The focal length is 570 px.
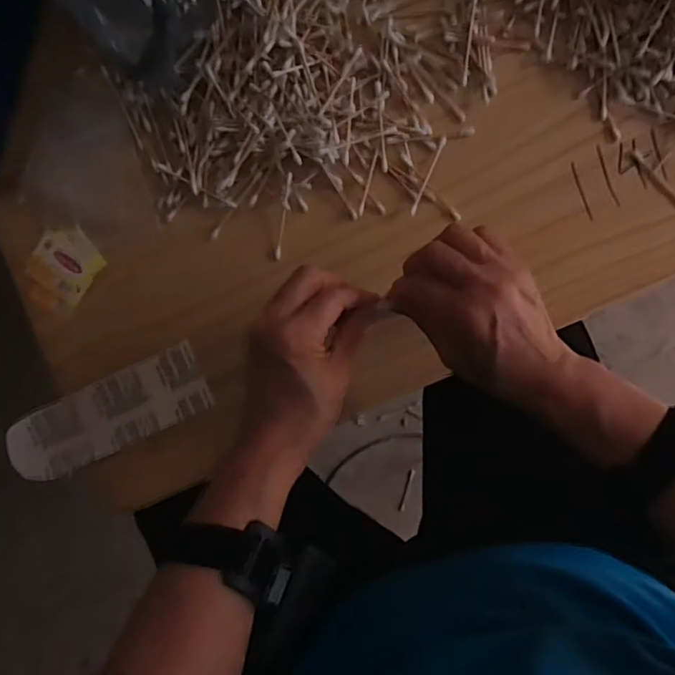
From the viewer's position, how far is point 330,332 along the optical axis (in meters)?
0.357

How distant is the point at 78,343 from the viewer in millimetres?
480

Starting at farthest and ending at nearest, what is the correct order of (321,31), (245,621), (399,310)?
(321,31)
(399,310)
(245,621)

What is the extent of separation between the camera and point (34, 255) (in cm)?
47.7

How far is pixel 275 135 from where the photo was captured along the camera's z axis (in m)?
0.448

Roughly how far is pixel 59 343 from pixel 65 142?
0.168 meters

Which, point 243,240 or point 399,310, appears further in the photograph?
point 243,240

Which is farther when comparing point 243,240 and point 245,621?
point 243,240

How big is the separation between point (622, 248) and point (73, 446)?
480 millimetres

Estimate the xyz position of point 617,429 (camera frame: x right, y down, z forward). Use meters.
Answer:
(0.155, 0.050, 0.319)

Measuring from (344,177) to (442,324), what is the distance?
0.171 meters

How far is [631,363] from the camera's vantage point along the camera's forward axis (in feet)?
3.022

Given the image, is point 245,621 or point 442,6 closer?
point 245,621

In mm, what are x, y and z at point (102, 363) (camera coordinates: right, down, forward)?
(-198, 21, 482)

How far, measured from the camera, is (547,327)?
1.139 feet

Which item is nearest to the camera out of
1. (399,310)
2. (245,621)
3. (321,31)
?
(245,621)

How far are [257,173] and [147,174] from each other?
9.3 centimetres

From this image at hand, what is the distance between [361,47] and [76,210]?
0.889ft

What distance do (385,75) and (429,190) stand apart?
0.327 feet

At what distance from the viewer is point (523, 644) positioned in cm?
31.3

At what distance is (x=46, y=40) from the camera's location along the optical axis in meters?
0.455

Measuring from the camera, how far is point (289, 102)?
445mm

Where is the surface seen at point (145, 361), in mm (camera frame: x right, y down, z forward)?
(-161, 19, 480)
